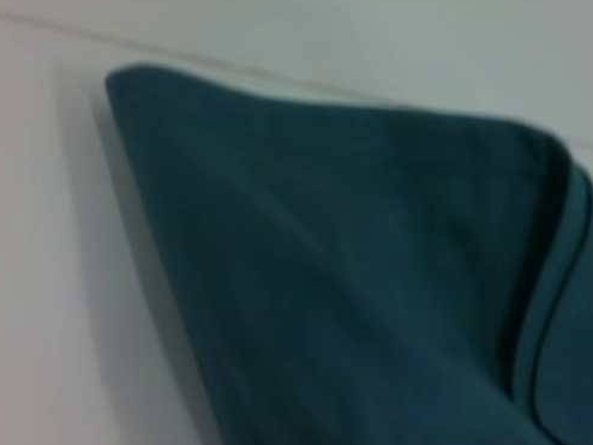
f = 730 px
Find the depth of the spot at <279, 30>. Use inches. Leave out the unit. 14.3
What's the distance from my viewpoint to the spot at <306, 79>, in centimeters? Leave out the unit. 35.0
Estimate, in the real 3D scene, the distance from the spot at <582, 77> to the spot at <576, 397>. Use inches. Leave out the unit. 12.9
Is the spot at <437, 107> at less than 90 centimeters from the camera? yes
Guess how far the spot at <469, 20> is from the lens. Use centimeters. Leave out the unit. 50.3
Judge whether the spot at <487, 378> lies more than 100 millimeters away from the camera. yes
